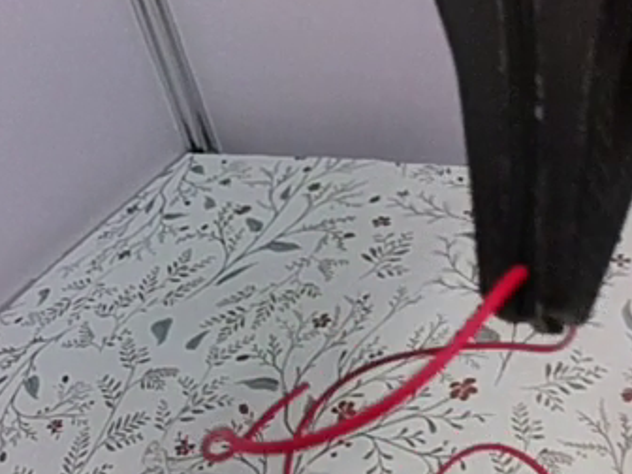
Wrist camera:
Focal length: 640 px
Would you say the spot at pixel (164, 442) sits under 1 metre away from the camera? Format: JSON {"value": true}
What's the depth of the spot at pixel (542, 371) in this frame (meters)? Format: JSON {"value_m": 0.380}
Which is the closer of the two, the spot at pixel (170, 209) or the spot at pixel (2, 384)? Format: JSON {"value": "spot at pixel (2, 384)"}
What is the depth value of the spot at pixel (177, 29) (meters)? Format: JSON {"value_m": 0.756}
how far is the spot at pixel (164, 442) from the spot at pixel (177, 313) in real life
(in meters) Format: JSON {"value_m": 0.138}
